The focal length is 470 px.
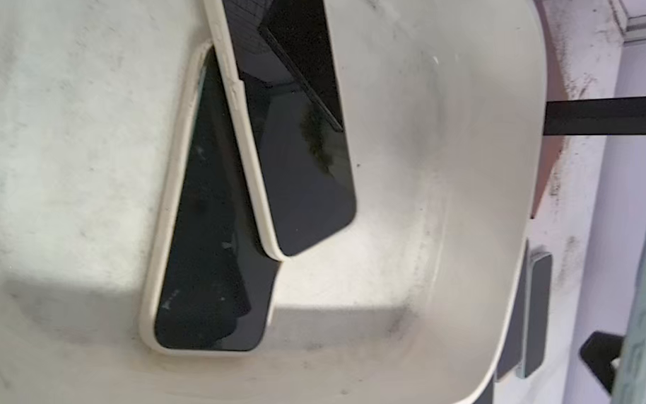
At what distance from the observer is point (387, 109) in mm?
368

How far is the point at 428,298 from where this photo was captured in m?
0.408

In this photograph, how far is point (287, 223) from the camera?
0.949 feet

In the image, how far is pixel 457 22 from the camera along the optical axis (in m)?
0.375

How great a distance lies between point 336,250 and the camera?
1.102 ft

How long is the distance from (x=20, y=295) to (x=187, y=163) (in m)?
0.091

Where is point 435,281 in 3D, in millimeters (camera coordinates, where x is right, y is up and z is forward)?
(98, -67, 411)

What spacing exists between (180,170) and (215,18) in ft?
0.243

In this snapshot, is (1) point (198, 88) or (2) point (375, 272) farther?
(2) point (375, 272)

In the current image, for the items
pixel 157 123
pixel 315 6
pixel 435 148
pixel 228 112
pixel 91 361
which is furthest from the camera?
pixel 435 148

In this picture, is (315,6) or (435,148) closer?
(315,6)

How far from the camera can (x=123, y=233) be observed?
0.766 feet

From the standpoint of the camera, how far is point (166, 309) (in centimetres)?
24.0

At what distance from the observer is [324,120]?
0.307 m

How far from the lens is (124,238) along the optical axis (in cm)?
23.3

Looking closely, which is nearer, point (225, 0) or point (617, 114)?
point (225, 0)

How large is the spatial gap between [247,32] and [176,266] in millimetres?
120

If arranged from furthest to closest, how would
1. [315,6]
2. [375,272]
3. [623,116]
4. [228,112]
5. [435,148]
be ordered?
[623,116], [435,148], [375,272], [315,6], [228,112]

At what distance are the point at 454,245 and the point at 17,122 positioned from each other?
0.321m

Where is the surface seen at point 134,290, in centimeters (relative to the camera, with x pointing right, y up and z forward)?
(-9.3, -4.2, 23.8)

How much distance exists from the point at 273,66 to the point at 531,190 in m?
0.228

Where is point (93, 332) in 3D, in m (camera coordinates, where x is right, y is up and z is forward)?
(-0.106, -0.058, 0.222)

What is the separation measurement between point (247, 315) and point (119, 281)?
0.073 m
